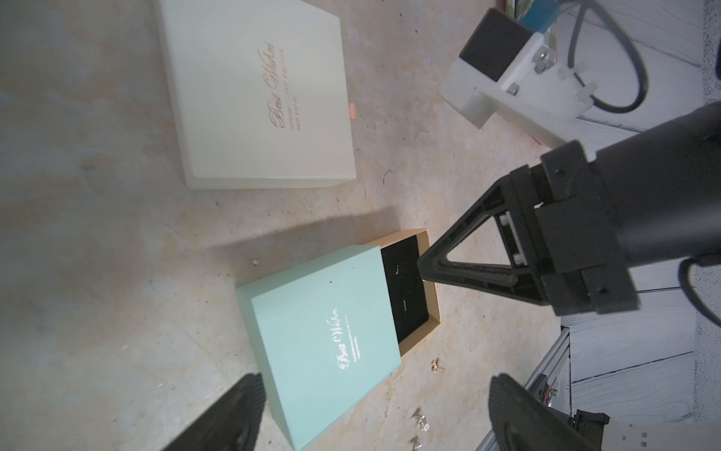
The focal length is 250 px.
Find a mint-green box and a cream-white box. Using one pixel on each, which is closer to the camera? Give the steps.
Mint-green box: pixel (316, 311), depth ≈ 14.9 cm
Cream-white box: pixel (254, 55), depth ≈ 12.8 cm
Comparison: 12.8 < 14.9
Closer to the camera: cream-white box
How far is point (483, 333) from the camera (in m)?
0.360
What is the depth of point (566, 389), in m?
0.658
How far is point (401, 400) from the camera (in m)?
0.252
